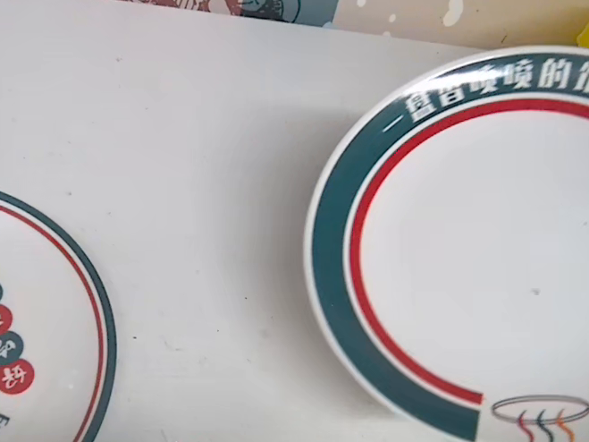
Q: distance camera pixel column 71, row 155
Round it.
A: 0.38 m.
Q: i need the depth for pixel column 103, row 214
Round it.
A: 0.35 m.
Q: Give me the difference in range between pixel column 239, row 152 and pixel column 20, row 312, the first being farther. Round it.
A: 0.15 m.
Q: Please determine how far apart pixel column 23, row 301 and pixel column 113, row 11 are. Round it.
A: 0.29 m.
Q: At what distance from the camera does pixel column 23, row 301 appear? Round it.
A: 0.29 m.
